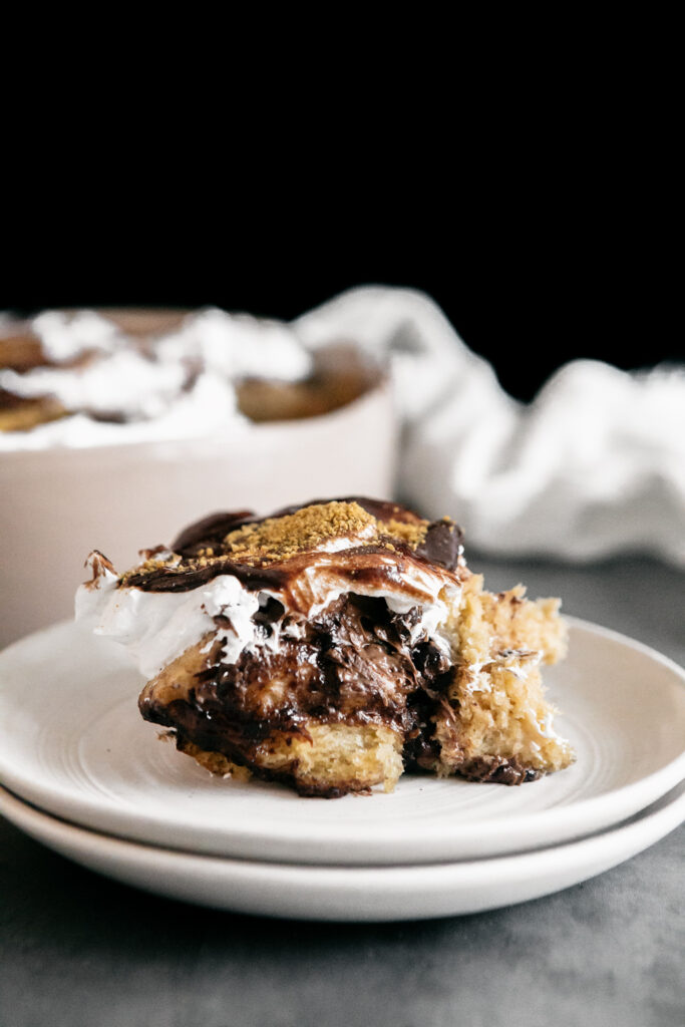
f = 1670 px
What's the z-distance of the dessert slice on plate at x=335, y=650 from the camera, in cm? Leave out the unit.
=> 36.8
